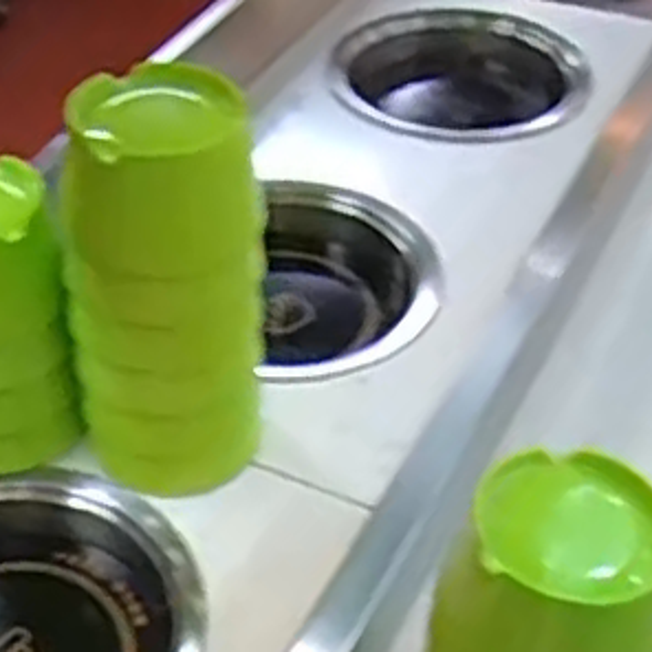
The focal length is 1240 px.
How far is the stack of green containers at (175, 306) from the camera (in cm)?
70.2
